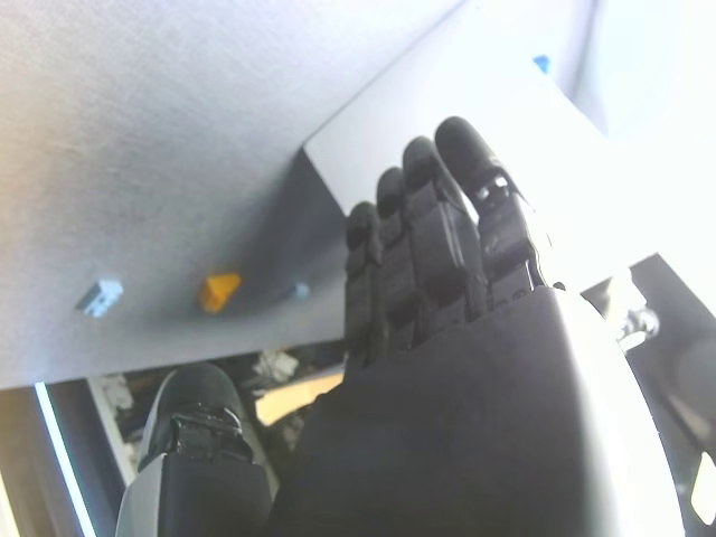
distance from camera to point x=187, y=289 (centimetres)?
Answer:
34.1
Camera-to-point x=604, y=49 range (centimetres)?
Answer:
32.9
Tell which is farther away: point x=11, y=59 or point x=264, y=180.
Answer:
point x=264, y=180
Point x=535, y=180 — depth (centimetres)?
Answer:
19.9
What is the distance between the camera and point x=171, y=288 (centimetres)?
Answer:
32.6
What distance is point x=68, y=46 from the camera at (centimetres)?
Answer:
13.8
